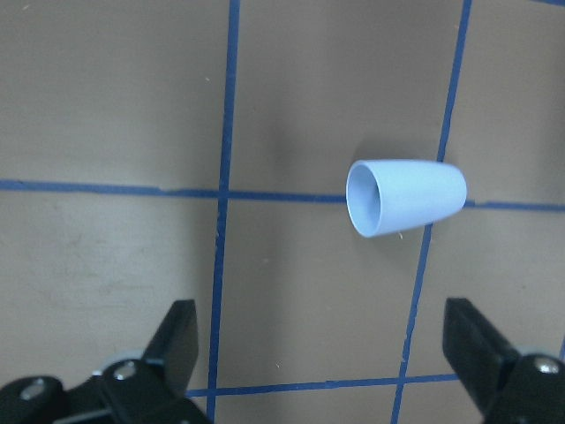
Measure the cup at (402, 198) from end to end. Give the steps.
Physical size ≈ 12.3 cm
Edges: (346, 198), (465, 198)
Size in pixels = 465 − 346 = 119 px
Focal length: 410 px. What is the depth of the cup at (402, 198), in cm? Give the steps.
Depth = focal length × physical size / size in pixels = 410 × 12.3 / 119 = 42.4 cm
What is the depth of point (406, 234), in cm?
48.9
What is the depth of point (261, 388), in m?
0.50
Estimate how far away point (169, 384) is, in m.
0.11
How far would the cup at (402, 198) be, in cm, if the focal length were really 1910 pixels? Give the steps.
Depth = focal length × physical size / size in pixels = 1910 × 12.3 / 119 = 197.4 cm
